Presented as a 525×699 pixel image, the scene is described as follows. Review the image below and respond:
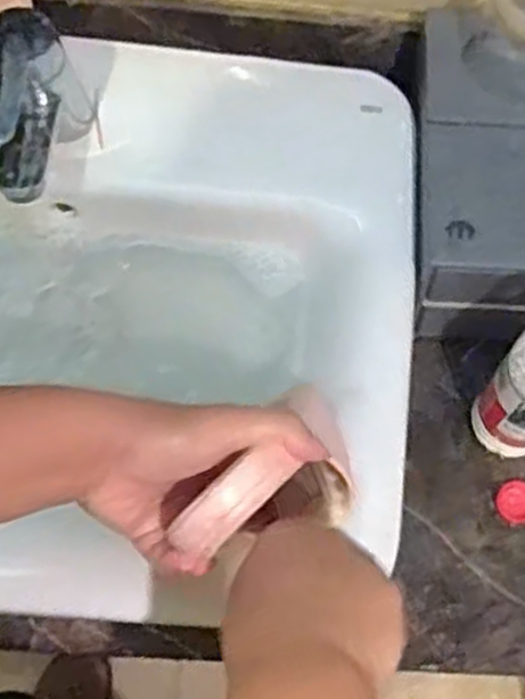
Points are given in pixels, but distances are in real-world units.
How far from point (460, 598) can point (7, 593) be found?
32.0 cm

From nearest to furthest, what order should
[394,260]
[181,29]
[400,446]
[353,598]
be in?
[353,598], [400,446], [394,260], [181,29]

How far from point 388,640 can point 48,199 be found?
448 millimetres

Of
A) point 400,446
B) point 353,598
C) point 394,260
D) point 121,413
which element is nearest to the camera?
point 353,598

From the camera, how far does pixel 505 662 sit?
633 millimetres

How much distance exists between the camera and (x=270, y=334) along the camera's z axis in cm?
67.9

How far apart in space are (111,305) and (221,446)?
27.6 centimetres

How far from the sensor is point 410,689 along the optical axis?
1.215m

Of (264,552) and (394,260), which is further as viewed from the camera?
(394,260)

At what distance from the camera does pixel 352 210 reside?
0.675 m

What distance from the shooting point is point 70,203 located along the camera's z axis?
2.291 ft

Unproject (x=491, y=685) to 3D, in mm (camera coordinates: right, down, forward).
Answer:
(335, 494, 1221)

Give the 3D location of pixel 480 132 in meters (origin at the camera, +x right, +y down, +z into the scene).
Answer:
(0.164, -0.162, 0.638)

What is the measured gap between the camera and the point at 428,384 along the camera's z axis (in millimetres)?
699

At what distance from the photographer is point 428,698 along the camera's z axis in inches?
47.93

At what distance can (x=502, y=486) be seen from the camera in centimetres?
67.0

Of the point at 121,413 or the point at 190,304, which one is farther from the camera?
the point at 190,304

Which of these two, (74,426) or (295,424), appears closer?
(74,426)

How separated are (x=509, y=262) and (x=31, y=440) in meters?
0.355

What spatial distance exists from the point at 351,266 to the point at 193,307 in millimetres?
130

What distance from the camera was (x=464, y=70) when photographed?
0.656 metres

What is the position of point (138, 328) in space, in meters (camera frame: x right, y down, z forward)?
(-0.096, -0.016, 0.697)

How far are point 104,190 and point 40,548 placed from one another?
281 mm
